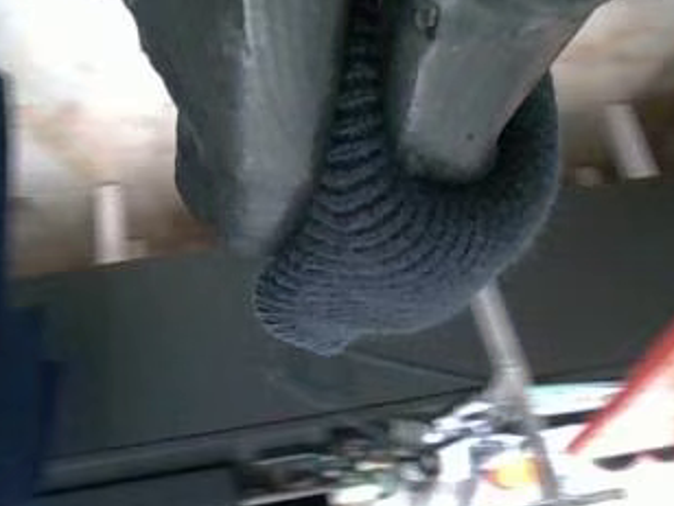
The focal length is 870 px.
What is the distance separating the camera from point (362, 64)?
68 millimetres

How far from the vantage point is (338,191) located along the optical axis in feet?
0.239

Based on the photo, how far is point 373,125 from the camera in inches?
2.71

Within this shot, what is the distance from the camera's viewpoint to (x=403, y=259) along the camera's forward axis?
76mm

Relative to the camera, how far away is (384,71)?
2.64 inches

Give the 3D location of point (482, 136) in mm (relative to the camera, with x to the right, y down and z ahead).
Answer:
(11, -9, 68)

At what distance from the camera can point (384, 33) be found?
2.68 inches

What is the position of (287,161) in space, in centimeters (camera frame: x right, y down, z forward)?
(-0.4, -0.7, 7.0)

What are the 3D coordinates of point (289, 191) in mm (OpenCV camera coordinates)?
(-4, -5, 73)

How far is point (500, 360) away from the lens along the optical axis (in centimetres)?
86.9

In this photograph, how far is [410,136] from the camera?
0.224 ft

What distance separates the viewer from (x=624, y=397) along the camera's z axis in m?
0.823
